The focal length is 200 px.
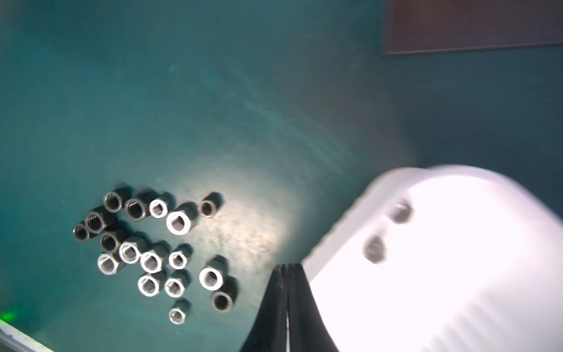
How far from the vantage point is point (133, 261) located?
0.213m

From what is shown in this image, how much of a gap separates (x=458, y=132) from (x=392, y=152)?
0.190 feet

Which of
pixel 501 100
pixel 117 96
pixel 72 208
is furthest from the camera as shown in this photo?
pixel 72 208

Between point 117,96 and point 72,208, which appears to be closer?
point 117,96

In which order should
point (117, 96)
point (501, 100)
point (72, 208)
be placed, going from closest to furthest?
point (501, 100), point (117, 96), point (72, 208)

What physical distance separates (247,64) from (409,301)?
269 millimetres

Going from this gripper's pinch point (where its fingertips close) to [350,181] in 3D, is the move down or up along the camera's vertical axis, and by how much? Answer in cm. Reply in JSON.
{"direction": "up", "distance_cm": 4.2}

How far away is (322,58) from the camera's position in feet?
0.585

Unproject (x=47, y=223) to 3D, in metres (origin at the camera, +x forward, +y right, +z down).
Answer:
(0.229, -0.271, 0.056)

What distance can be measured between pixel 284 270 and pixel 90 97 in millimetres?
258

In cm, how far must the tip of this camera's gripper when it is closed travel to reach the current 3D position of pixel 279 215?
10.6

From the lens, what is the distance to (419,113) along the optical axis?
6.94 inches

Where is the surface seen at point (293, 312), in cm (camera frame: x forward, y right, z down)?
(6.6, 0.5, 4.4)

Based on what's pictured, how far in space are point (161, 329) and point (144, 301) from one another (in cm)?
3.7

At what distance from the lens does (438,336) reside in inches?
7.67

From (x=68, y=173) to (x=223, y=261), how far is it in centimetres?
19.6

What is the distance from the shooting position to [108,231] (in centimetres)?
21.3

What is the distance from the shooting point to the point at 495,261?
18.0 cm

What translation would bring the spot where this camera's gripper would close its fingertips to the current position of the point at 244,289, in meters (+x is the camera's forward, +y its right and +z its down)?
(0.120, -0.044, 0.069)

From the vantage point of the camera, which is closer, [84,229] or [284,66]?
[284,66]

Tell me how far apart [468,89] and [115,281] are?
40.5cm

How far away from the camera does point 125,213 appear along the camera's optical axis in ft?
0.717

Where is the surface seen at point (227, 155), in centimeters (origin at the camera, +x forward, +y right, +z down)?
(19.8, -5.3, -1.5)

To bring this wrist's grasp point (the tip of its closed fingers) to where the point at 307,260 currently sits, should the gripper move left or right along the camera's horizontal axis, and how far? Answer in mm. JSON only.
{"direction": "right", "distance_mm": 23}

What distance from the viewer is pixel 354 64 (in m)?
0.176

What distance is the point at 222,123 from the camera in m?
0.194
